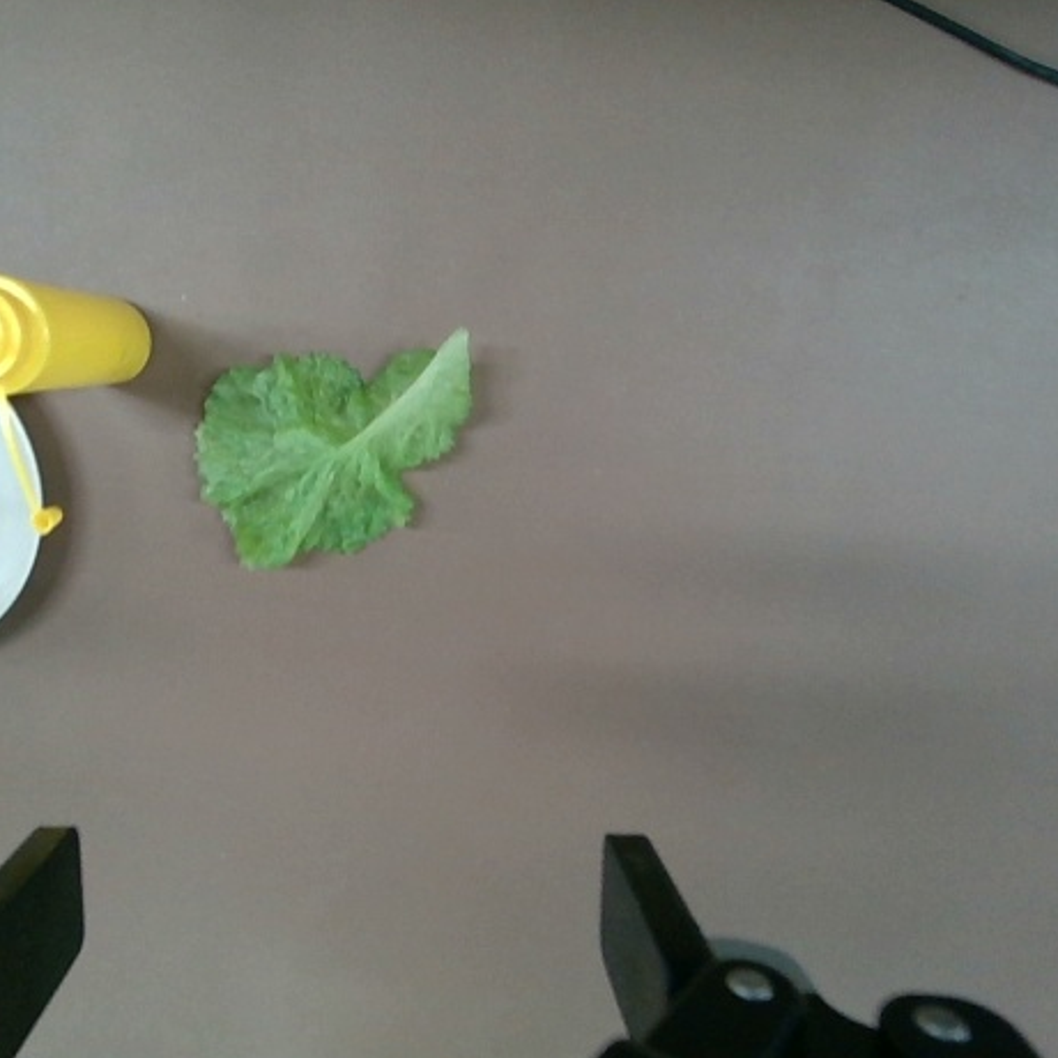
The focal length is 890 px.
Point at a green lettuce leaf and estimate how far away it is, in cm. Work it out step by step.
Pixel: (323, 447)
Edge pixels: (197, 474), (459, 436)
Size in pixels = sqrt((459 - 197)^2 + (474 - 436)^2) = 265 px
Real size: about 14.6 cm
Depth = focal length * real size / size in pixels = 890 * 14.6 / 265 = 49.0 cm
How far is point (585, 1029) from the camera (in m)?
0.560
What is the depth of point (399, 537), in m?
0.506
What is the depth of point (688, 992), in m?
0.104
